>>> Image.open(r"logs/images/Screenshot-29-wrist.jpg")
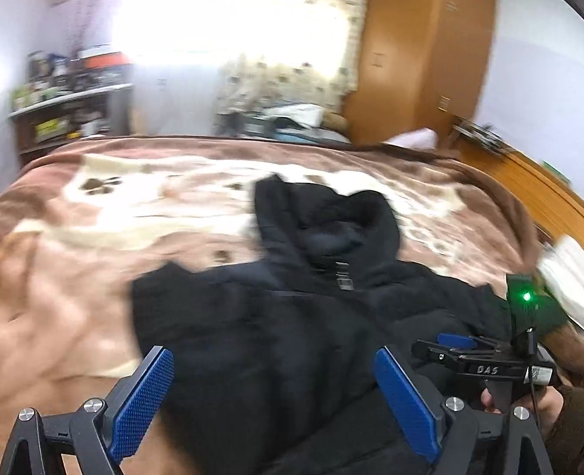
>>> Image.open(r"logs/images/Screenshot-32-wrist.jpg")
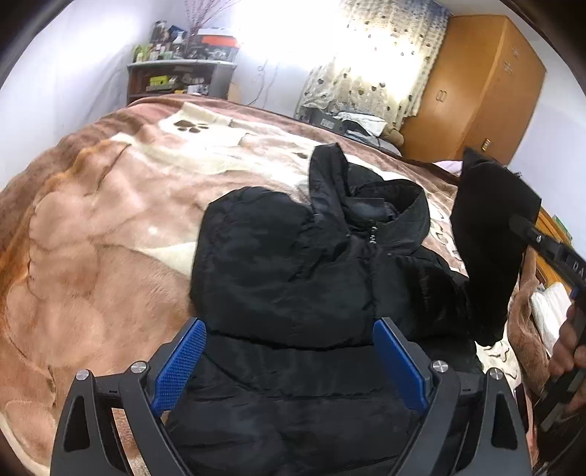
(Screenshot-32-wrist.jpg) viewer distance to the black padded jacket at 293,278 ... 22.9 cm
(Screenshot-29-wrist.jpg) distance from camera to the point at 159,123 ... 157.2 cm
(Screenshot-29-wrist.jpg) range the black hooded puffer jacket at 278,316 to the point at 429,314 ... 25.4 cm
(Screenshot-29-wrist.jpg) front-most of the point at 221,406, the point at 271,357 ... the point at 221,406
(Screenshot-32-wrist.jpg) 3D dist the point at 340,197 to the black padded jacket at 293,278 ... 21.9 cm
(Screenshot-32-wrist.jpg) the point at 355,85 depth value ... 135.6 cm
